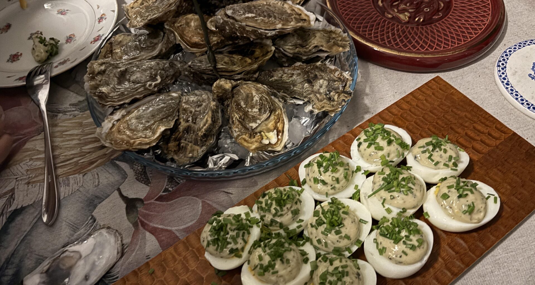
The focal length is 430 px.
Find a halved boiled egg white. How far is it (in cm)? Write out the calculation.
Pixel: (456, 224)
Opposite edges: (423, 211), (500, 203)
Size in the image = √((500 − 423)² + (211 − 203)²) = 77 px
Actual size ≈ 5.7 cm
Depth = focal length × actual size / size in the image = 430 × 5.7 / 77 = 31.8 cm
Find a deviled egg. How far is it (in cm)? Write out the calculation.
Pixel: (461, 204)
Opposite edges: (423, 207), (499, 201)
Size in the image = √((499 − 423)² + (207 − 201)²) = 76 px
Actual size ≈ 5.5 cm
Depth = focal length × actual size / size in the image = 430 × 5.5 / 76 = 31.1 cm
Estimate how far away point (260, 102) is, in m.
0.344
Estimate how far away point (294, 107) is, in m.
0.375
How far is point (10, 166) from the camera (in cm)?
38.2
